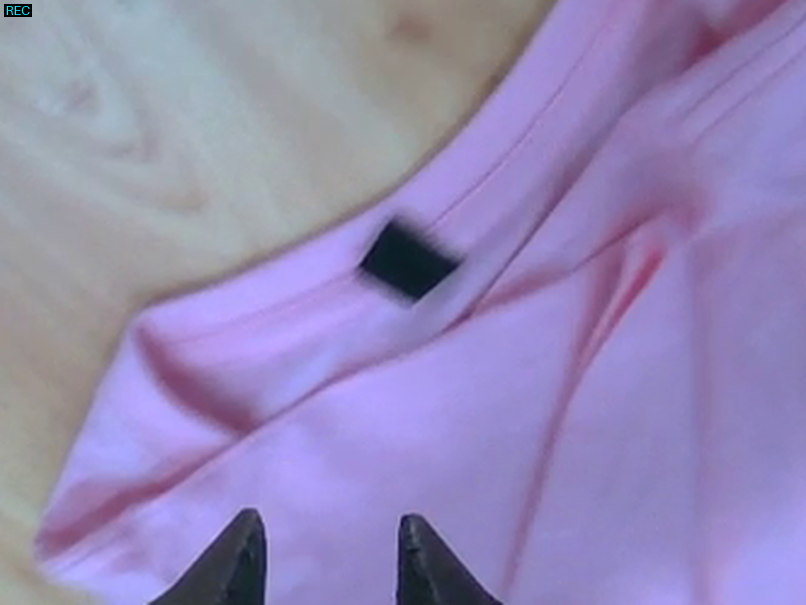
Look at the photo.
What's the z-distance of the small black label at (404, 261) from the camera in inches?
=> 9.1 in
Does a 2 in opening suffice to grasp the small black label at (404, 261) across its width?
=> Yes
